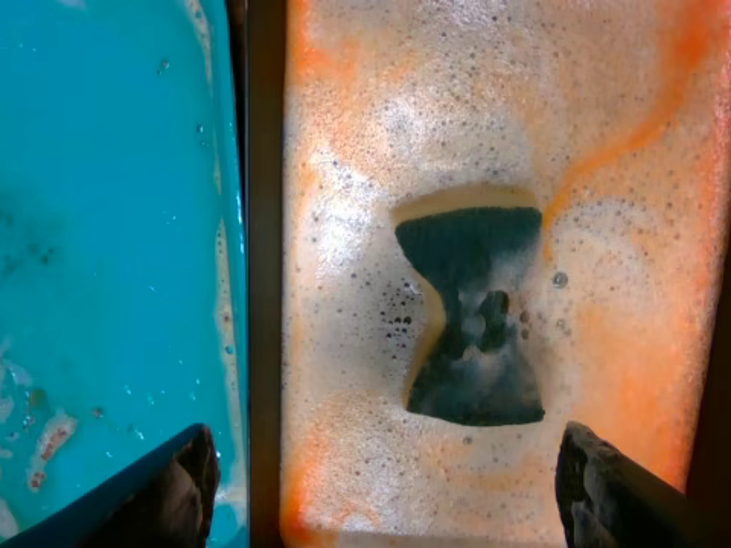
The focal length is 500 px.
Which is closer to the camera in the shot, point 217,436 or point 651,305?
point 651,305

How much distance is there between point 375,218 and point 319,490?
0.408 feet

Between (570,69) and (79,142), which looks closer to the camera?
(570,69)

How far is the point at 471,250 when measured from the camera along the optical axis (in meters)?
0.176

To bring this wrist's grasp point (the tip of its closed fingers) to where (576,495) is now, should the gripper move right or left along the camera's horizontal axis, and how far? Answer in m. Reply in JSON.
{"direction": "right", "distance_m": 0.034}

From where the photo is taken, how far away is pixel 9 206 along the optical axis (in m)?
0.221

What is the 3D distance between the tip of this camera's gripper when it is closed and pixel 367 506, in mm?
145

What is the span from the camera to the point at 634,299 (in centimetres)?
19.4

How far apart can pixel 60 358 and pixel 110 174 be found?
0.089 m

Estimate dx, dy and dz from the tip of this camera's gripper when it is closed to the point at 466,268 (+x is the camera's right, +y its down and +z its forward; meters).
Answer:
(0.033, -0.036, 0.083)

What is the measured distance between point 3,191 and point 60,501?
150 millimetres

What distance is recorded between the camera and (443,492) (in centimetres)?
21.8

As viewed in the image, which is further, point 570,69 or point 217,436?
point 217,436

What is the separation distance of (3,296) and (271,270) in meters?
0.129

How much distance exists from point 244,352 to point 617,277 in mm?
161

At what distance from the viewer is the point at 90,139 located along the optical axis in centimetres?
21.3

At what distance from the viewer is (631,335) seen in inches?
7.75

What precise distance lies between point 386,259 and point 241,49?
101 millimetres

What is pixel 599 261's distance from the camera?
0.633 feet

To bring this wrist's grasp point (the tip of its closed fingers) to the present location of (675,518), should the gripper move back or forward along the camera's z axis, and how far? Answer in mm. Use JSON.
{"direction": "back", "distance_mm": 34}

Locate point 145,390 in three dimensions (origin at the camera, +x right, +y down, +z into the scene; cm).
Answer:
(-10.1, 5.4, 23.1)

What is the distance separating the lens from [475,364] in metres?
0.186

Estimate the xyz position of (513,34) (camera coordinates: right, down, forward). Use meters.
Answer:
(0.056, -0.090, 0.182)

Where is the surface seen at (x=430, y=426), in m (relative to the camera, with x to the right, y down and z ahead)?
(0.028, 0.066, 0.212)

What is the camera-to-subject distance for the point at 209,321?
0.222 metres
